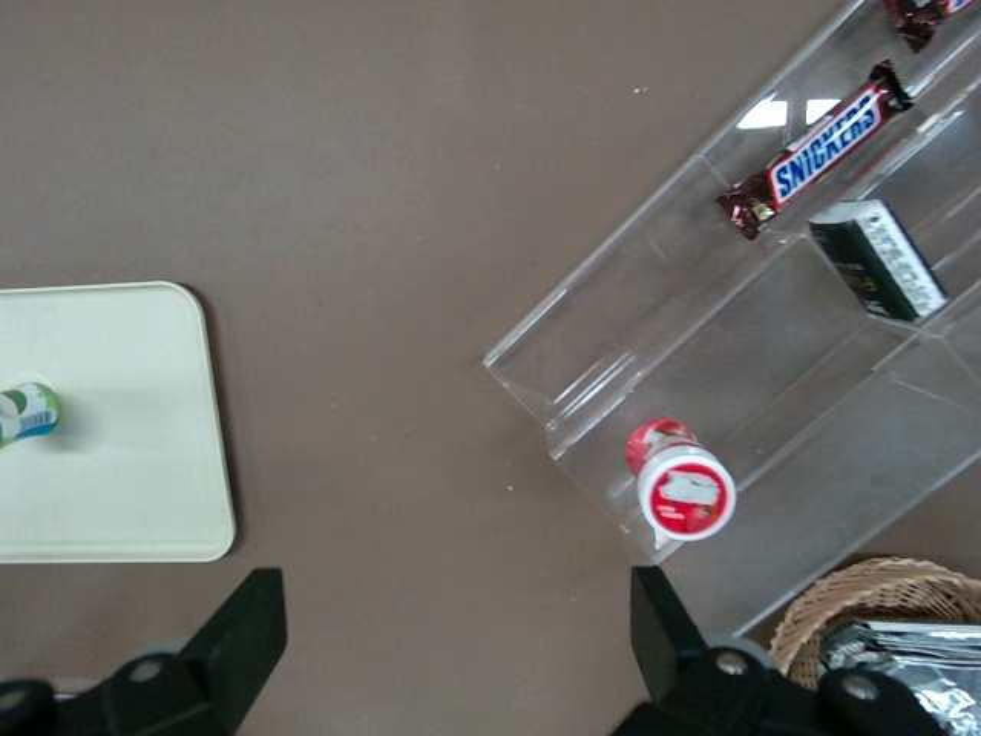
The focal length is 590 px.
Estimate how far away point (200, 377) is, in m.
0.533
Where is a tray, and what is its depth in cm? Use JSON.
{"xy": [131, 460], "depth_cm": 55.5}
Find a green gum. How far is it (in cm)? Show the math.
Pixel: (28, 411)
Edges: (29, 382), (29, 437)
Span in pixels = 437 - 382 = 55 px
Physical span: about 5.0 cm
Distance = focal length * physical span / span in pixels = 590 * 5.0 / 55 = 53.6 cm
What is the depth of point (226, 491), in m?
0.549
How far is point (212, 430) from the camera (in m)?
0.542
